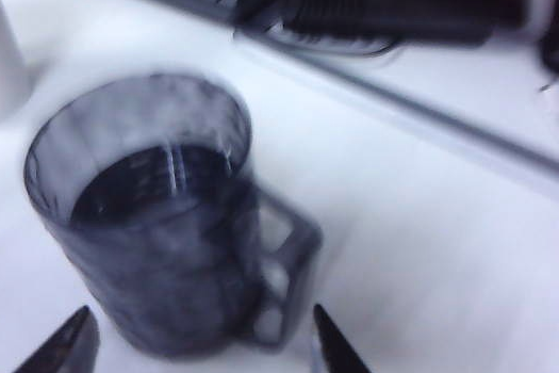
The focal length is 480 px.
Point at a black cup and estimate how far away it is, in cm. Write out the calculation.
Location: (141, 185)
Endpoints: (97, 88), (251, 341)
Size in the image = √((251 - 97)² + (341 - 88)²) = 296 px
True size ≈ 12.3 cm
Distance = focal length × true size / size in the image = 480 × 12.3 / 296 = 19.9 cm
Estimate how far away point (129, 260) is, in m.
0.15
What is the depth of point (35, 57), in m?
0.39
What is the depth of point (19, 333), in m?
0.22
